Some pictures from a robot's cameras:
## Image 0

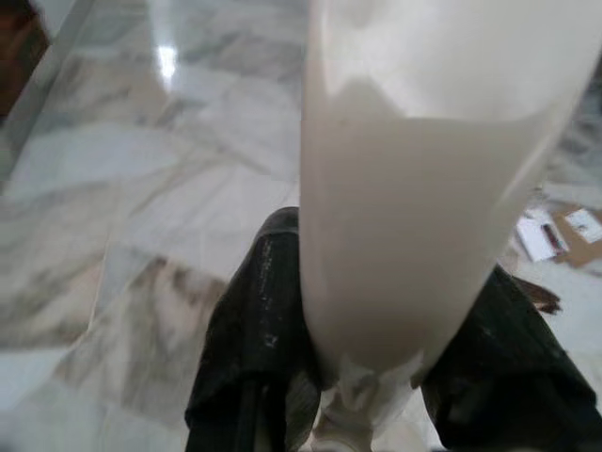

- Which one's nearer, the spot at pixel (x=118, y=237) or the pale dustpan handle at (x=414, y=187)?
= pale dustpan handle at (x=414, y=187)
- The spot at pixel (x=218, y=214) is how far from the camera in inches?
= 38.0
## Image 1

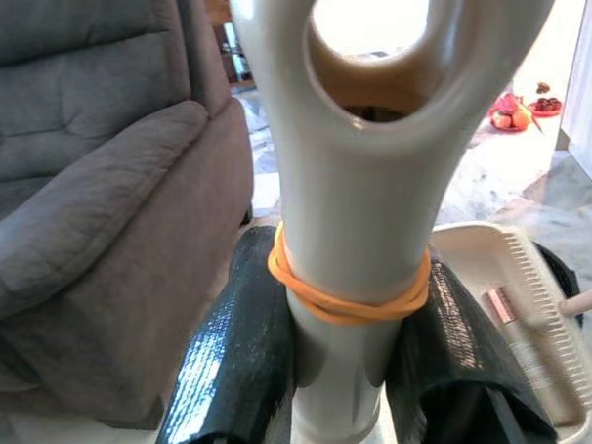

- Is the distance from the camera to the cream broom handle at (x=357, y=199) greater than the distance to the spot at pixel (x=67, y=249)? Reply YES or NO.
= NO
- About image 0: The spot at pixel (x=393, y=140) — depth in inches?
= 2.4
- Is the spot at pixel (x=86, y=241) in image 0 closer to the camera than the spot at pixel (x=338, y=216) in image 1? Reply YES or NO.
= NO
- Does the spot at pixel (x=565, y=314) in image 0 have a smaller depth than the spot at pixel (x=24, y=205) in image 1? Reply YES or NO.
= NO
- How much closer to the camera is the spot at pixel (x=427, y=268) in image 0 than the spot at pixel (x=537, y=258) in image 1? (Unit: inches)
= 17.1
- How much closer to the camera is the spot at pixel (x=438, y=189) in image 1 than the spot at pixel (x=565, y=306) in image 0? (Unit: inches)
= 33.2
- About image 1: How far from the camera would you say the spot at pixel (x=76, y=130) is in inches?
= 40.0
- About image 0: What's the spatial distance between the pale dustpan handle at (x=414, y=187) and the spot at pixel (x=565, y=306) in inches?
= 41.9
